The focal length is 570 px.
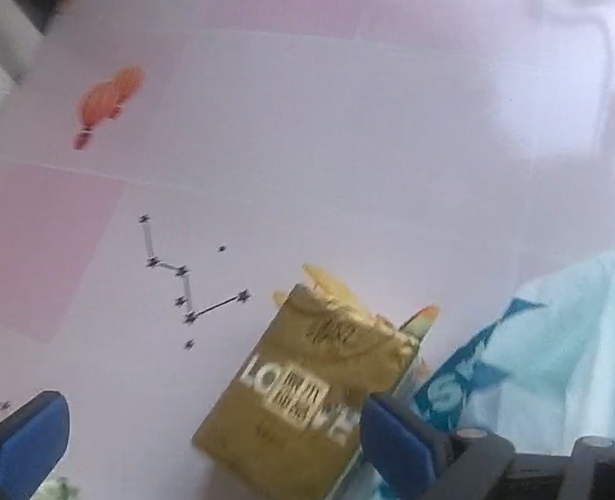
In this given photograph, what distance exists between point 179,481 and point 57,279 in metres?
0.125

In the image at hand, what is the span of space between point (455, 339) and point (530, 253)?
51 mm

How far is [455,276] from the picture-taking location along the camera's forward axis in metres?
0.239

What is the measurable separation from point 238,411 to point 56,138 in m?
0.211

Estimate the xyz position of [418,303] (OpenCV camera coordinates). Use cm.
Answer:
(4.7, 2.2, 23.7)

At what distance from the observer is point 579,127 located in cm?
25.4

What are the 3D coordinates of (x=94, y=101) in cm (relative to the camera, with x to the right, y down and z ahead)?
(-12.6, -9.2, 32.4)

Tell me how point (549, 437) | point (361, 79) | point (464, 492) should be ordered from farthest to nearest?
point (361, 79)
point (549, 437)
point (464, 492)

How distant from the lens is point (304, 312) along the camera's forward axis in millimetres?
219

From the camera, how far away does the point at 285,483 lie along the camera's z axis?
0.618 feet

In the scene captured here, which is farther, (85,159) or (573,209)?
(85,159)

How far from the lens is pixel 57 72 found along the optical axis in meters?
0.342

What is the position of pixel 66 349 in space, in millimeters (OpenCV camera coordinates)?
(-116, 48, 259)

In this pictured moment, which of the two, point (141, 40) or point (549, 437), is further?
point (141, 40)

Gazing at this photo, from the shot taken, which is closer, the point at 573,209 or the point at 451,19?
the point at 573,209

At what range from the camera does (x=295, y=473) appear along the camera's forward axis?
0.620ft

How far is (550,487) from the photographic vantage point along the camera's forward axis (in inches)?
3.18

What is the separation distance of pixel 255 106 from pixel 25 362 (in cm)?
17.8

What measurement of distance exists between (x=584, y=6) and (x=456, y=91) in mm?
104

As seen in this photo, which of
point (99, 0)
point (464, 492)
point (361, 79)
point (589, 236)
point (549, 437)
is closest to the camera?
point (464, 492)

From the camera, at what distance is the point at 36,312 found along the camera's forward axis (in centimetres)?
27.1

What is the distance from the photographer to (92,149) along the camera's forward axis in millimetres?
308

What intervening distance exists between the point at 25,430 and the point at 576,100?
10.75 inches
